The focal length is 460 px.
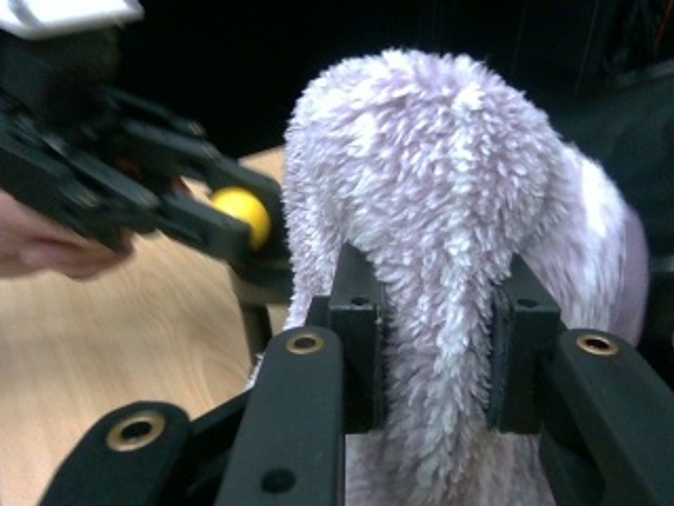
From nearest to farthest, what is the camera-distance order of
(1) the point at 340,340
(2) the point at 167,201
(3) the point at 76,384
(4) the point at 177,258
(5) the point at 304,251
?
1. (1) the point at 340,340
2. (5) the point at 304,251
3. (2) the point at 167,201
4. (3) the point at 76,384
5. (4) the point at 177,258

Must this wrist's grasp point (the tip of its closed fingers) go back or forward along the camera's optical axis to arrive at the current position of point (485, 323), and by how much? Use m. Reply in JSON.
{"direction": "back", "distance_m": 0.029}

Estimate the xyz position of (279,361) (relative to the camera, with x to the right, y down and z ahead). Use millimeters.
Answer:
(-8, 15, 66)

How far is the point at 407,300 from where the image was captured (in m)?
0.084

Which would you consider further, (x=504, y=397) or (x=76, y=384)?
(x=76, y=384)

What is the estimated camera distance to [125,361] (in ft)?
1.114

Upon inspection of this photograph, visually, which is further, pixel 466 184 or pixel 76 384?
pixel 76 384

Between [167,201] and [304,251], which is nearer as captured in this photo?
[304,251]

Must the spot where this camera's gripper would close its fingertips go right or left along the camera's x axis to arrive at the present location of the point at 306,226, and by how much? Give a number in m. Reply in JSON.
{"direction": "left", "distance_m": 0.026}

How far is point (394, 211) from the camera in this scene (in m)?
0.085

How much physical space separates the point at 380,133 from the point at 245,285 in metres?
0.163

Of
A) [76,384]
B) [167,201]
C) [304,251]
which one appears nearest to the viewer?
[304,251]

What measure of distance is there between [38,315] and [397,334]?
0.388 m

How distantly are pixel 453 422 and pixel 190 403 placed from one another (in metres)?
0.263

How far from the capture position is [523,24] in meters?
1.346

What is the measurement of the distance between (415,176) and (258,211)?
15.3cm

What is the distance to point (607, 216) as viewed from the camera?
0.099m

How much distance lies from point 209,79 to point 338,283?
1.206 metres

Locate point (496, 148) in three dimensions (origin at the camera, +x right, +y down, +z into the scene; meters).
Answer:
(0.030, -0.019, 0.083)

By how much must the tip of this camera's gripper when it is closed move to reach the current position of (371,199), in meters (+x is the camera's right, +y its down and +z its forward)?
(-0.012, -0.017, -0.024)

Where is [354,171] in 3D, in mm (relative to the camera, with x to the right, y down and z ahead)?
(4, -16, 89)

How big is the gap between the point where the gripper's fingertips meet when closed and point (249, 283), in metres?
0.137

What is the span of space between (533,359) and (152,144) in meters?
0.227

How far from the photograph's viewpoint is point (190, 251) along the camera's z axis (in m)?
0.445

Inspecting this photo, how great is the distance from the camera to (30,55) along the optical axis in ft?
0.677

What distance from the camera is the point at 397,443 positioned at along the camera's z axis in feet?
0.281

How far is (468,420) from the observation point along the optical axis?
0.082m
